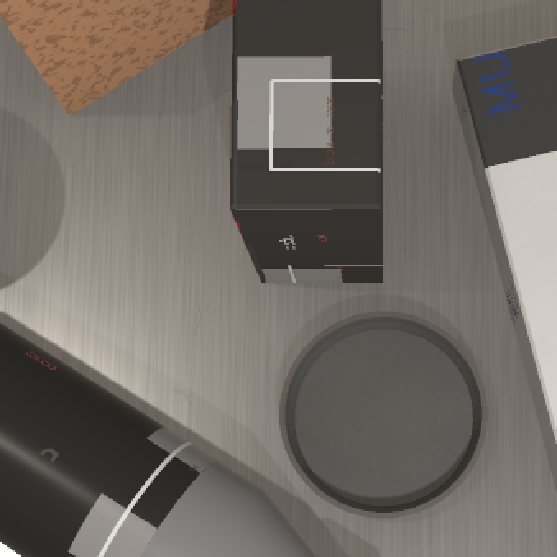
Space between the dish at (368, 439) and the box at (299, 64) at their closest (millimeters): 10
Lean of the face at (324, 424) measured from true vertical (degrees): 90
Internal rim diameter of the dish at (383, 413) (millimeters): 51
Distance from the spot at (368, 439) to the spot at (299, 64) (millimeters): 104
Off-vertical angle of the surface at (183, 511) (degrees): 69
